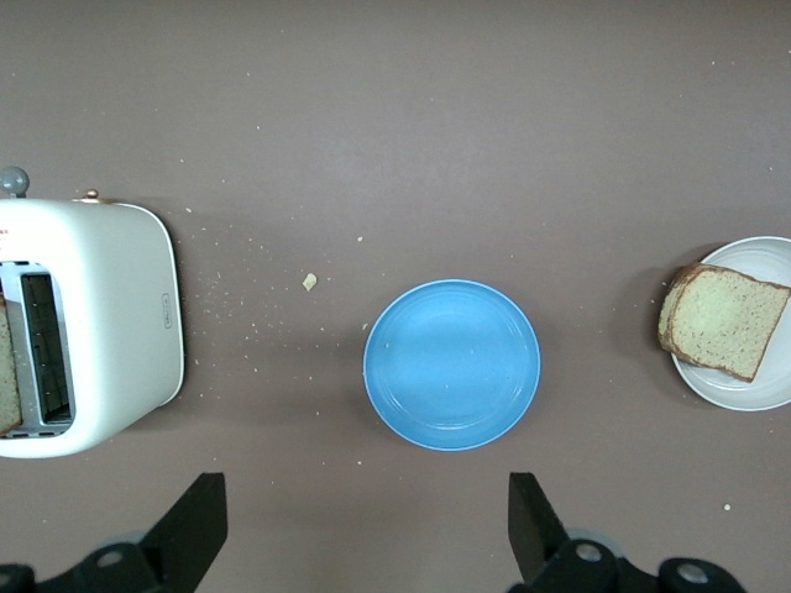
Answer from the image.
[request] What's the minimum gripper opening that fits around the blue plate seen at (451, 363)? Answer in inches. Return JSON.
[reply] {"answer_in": 7.8}
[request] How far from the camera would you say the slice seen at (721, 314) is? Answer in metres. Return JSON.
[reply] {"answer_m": 0.515}
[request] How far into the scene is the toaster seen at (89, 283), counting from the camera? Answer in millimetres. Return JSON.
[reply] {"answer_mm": 395}
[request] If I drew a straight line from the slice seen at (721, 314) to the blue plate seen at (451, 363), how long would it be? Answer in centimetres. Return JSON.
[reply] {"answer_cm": 29.7}
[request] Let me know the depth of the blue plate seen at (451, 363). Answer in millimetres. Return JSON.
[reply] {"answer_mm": 556}
